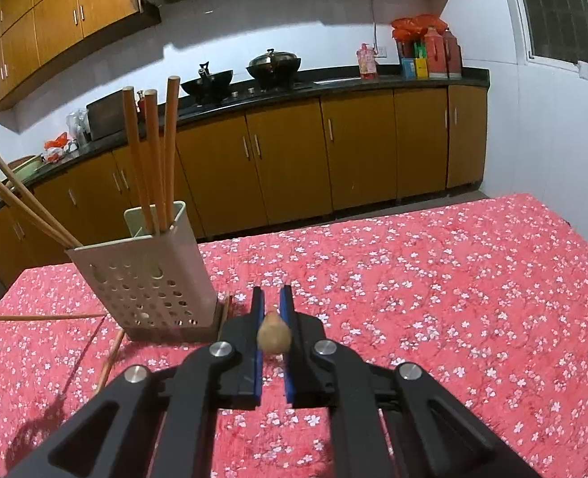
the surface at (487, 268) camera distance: 30.4 cm
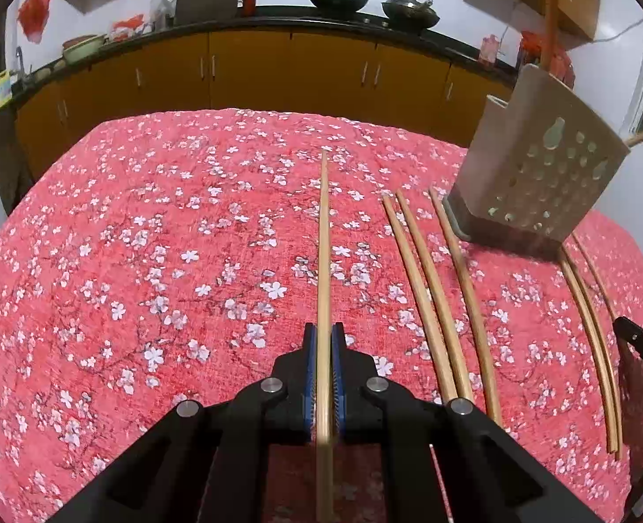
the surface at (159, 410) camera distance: 9.3 cm
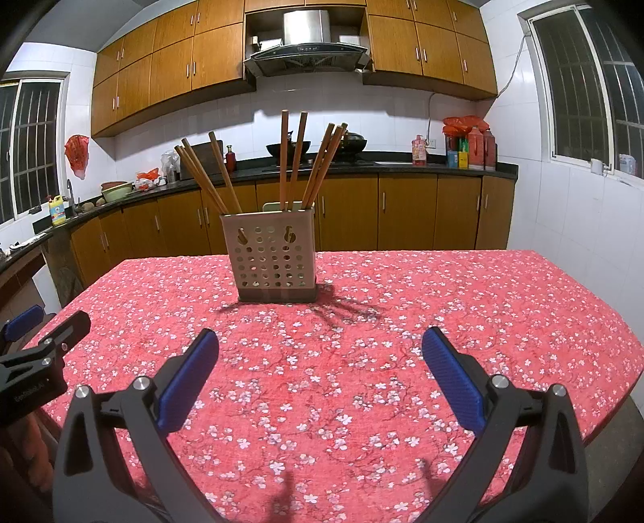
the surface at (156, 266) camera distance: 52.3 cm
